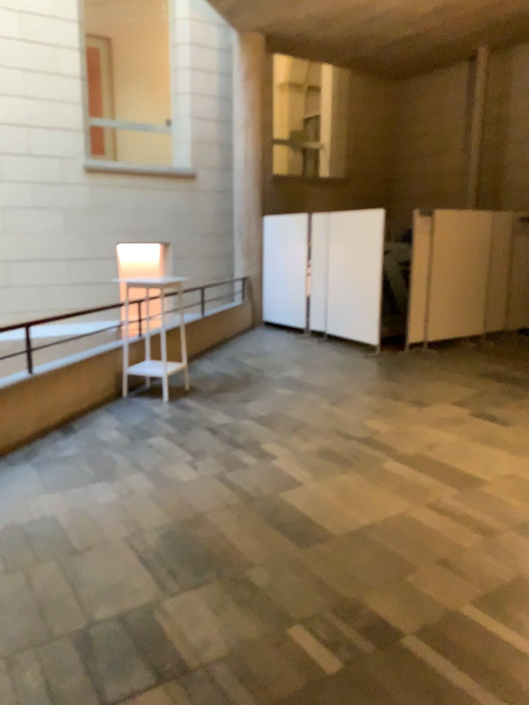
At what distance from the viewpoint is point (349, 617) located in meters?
2.45

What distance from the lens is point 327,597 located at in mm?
2580

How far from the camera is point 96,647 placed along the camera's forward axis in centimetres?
226

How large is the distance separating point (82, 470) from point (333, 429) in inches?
77.4

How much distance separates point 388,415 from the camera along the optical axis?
498 cm

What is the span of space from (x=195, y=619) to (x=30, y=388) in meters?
2.71

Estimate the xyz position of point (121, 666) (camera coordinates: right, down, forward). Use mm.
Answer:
(-533, 1206, 2154)

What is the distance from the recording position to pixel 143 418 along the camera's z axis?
4926 mm

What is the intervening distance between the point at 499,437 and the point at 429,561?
1.97 meters

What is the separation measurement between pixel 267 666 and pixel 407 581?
2.82 feet

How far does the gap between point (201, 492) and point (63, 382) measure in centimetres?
185

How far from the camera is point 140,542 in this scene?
301cm

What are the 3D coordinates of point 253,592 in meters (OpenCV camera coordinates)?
(-0.04, 1.13, 2.62)

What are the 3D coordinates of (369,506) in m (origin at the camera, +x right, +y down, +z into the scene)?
(0.63, 0.97, 3.42)

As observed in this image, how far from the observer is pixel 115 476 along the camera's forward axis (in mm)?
3801

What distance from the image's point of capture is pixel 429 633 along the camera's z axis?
2.35 meters

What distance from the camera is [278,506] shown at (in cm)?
341

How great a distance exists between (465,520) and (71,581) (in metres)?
2.13
